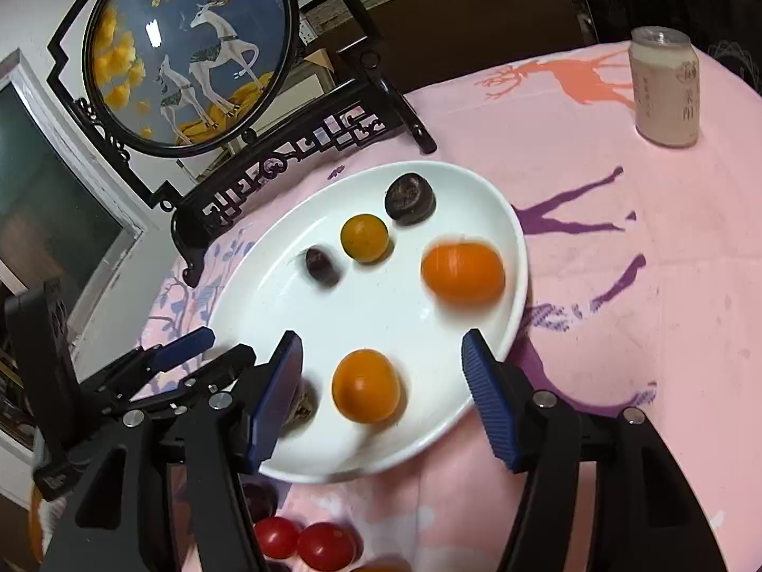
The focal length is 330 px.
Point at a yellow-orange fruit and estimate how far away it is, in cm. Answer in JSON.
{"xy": [365, 236], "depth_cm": 23.2}
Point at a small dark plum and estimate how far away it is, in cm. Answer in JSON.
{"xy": [321, 265], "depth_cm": 25.3}
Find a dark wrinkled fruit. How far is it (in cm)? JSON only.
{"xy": [409, 200], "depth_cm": 24.3}
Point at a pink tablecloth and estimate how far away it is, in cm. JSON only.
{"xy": [652, 236], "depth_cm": 14.8}
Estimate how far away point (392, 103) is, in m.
0.331
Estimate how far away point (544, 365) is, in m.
0.146
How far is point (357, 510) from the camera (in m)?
0.135
